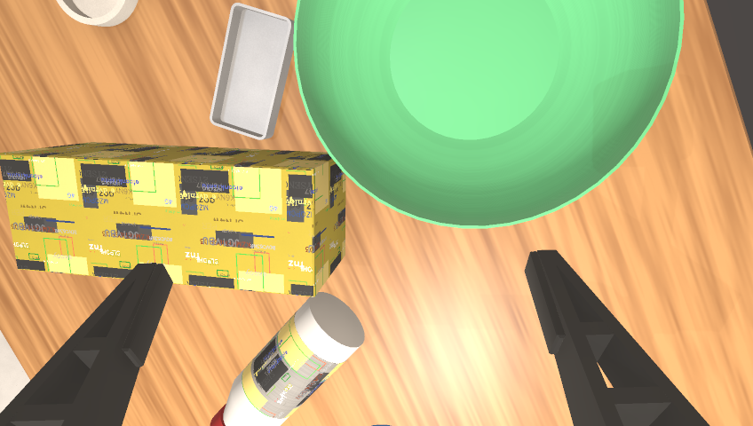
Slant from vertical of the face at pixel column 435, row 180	43°
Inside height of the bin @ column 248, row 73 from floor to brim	10mm
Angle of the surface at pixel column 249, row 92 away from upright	90°
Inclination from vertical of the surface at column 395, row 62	90°
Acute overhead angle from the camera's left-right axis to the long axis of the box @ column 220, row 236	1°
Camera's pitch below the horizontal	73°
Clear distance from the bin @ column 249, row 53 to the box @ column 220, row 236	7mm
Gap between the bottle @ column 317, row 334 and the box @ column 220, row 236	20mm
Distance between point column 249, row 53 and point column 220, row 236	116mm
